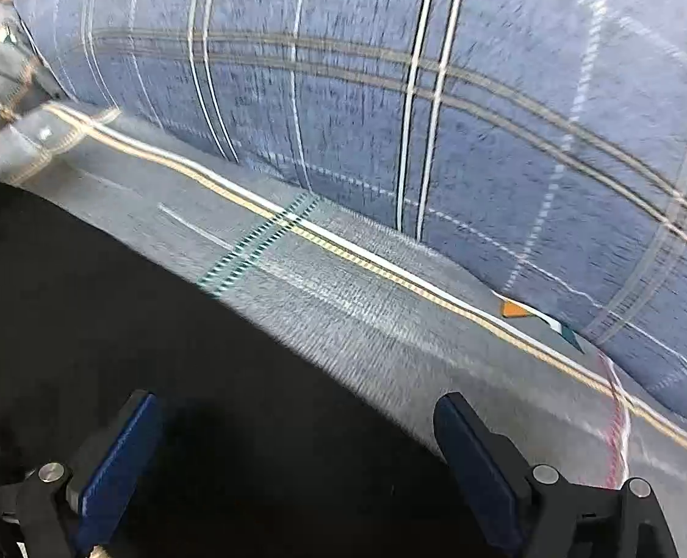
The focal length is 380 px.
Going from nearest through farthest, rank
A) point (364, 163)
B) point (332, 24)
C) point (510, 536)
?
point (510, 536), point (332, 24), point (364, 163)

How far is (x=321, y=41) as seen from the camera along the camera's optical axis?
7.27 inches

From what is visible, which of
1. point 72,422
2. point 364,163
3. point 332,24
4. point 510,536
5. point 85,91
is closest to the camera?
point 510,536

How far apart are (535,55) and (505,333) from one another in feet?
0.482

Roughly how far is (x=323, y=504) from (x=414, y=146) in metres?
0.184

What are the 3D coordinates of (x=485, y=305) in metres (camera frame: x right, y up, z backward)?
(0.083, -0.015, -0.207)

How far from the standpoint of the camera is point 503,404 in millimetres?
158

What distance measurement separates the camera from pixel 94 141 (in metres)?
0.250

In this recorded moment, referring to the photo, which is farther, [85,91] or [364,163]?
[85,91]

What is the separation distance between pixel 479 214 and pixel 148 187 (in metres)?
0.209

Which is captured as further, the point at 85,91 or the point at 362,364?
the point at 85,91

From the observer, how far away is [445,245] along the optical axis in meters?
0.237

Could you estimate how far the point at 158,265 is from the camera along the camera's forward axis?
176 mm

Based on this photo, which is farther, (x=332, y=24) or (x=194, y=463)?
(x=332, y=24)

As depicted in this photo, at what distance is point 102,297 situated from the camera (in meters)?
0.156

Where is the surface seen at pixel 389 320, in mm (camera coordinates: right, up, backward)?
(22, -20, -178)

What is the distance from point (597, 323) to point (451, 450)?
6.67 inches

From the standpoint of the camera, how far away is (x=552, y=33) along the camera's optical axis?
134mm

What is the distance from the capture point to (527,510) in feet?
0.220

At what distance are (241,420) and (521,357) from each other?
0.142 meters

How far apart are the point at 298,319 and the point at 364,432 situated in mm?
59

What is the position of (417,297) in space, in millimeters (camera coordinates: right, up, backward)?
(39, -9, -194)

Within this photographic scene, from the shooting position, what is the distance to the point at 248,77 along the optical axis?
0.709ft
